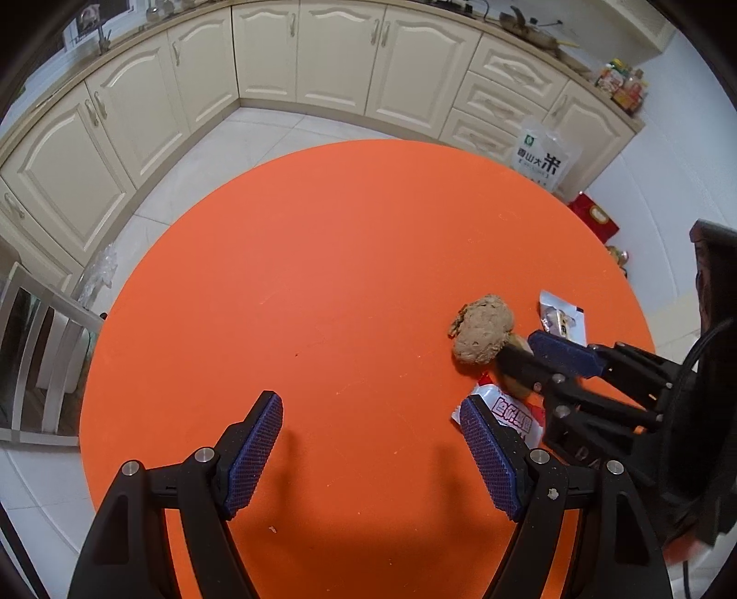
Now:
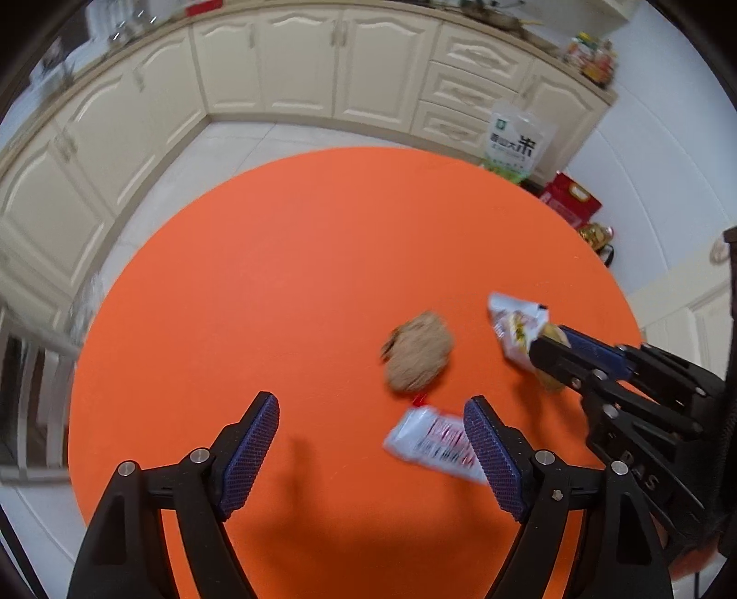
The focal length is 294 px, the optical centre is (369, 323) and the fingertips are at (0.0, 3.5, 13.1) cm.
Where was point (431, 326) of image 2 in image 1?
[494, 304]
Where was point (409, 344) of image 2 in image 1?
[476, 319]
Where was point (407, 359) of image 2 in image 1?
[474, 332]
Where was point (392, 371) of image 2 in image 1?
[462, 343]
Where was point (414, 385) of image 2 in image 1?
[481, 358]
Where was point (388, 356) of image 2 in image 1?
[458, 331]
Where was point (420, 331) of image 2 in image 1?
[485, 308]
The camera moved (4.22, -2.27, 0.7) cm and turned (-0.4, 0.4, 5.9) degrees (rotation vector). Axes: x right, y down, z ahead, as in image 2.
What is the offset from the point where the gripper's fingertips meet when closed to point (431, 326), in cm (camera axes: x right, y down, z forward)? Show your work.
Match in image 1: (494, 304)
Lens distortion: too large to triangulate
Depth ~ 17.1 cm
Right of the camera = (x - centre x) * depth / focal length = (431 - 369) * 17.1 / 294 = 3.6 cm
Down from the camera = (y - centre y) * depth / focal length = (326 - 323) * 17.1 / 294 = 0.2 cm
From the fingertips = (right, down, depth) - fingertips = (3.6, 0.2, 17.1) - (0.0, 3.5, 13.1) = (3.6, -3.3, 4.0) cm
Between the fingers? no
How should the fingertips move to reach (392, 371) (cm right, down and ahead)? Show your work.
Match in image 1: (462, 343)
Lens distortion: small
Without the rotation = (462, 343) rotated by (0.4, -0.4, -5.9) degrees = (461, 331)
Parallax in x = 461 - 392 = 69 px
Pixels from centre = 461 - 369 = 92 px
Depth = (focal length * move right - pixels from centre * move ahead) / parallax = (294 * 4.22 - 92 * 0.7) / 69 = (1240.68 - 64.4) / 69 = 1176.28 / 69 = 17.0 cm
Right of the camera = (x - centre x) * depth / focal length = (392 - 369) * 17.0 / 294 = 1.3 cm
Down from the camera = (y - centre y) * depth / focal length = (371 - 323) * 17.0 / 294 = 2.8 cm
From the fingertips = (right, down, depth) - fingertips = (1.3, 2.8, 17.0) - (0.0, 3.5, 13.1) = (1.3, -0.7, 3.9) cm
Between the fingers? no
